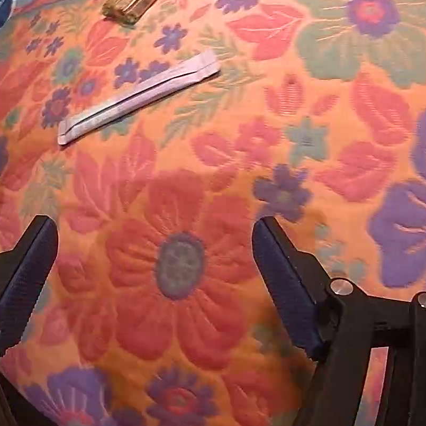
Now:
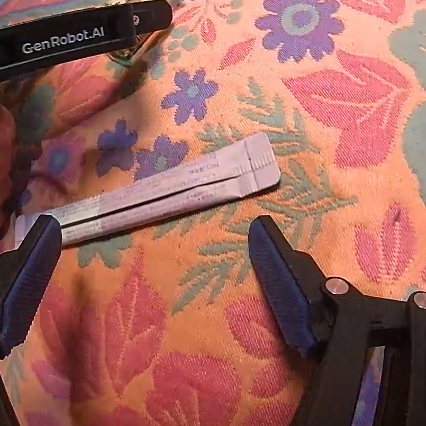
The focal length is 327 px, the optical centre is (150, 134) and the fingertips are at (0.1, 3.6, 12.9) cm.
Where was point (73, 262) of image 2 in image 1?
[99, 139]
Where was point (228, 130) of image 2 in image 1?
[192, 52]
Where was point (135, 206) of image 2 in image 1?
[138, 96]
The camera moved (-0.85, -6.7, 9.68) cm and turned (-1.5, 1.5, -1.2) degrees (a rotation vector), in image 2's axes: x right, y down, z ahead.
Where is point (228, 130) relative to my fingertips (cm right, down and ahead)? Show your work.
In image 1: (192, 52)
Lens distortion: small
With the camera's turn undone = (192, 52) rotated by (1.5, -1.5, 1.2) degrees = (185, 44)
Shift in y = 44 - 130 = -86 px
Pixels from centre = 44 - 134 = -90 px
Depth = (focal length × move down - pixels from centre × move ahead) / shift = (327 × (-6.7) - (-90) × 9.68) / (-86) = (-2190.9 - (-871.2)) / (-86) = -1319.7 / (-86) = 15.3 cm
Right of the camera = (x - centre x) × depth / focal length = (228 - 150) × 15.3 / 327 = 3.6 cm
Down from the camera = (y - centre y) × depth / focal length = (130 - 134) × 15.3 / 327 = -0.2 cm
Offset = (right, down, depth) - fingertips = (3.6, -0.2, 15.3) - (0.1, 3.6, 12.9) = (3.5, -3.8, 2.4) cm
If I closed now, would that point be between the fingertips? no
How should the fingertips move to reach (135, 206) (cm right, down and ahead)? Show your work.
In image 1: (138, 96)
Lens distortion: small
With the camera's turn undone = (138, 96) rotated by (1.5, -1.5, 1.2) degrees = (130, 87)
Shift in y = 87 - 206 = -119 px
Pixels from centre = 87 - 134 = -47 px
Depth = (focal length × move down - pixels from centre × move ahead) / shift = (327 × (-6.7) - (-47) × 9.68) / (-119) = (-2190.9 - (-454.96)) / (-119) = -1735.94 / (-119) = 14.6 cm
Right of the camera = (x - centre x) × depth / focal length = (135 - 150) × 14.6 / 327 = -0.7 cm
Down from the camera = (y - centre y) × depth / focal length = (206 - 134) × 14.6 / 327 = 3.2 cm
Offset = (right, down, depth) - fingertips = (-0.7, 3.2, 14.6) - (0.1, 3.6, 12.9) = (-0.8, -0.4, 1.7) cm
If I closed now, would that point be between the fingertips? no
